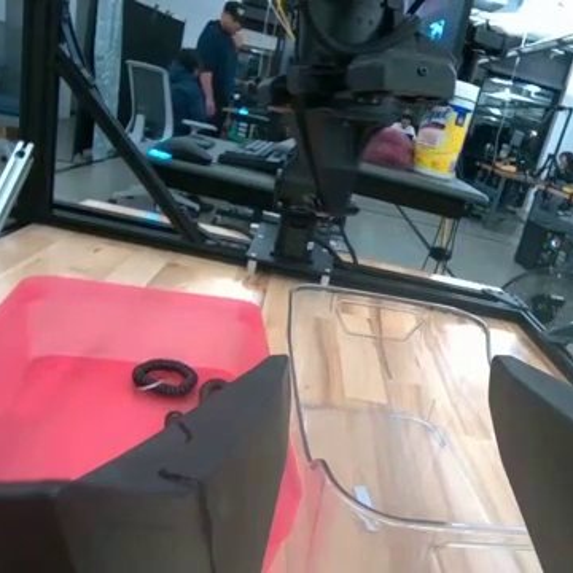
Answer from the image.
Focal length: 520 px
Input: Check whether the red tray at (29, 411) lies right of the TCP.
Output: No.
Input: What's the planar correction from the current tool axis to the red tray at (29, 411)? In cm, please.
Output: You'd move 23 cm to the left and 15 cm down.
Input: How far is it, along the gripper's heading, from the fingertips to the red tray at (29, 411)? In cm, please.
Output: 21 cm or so.
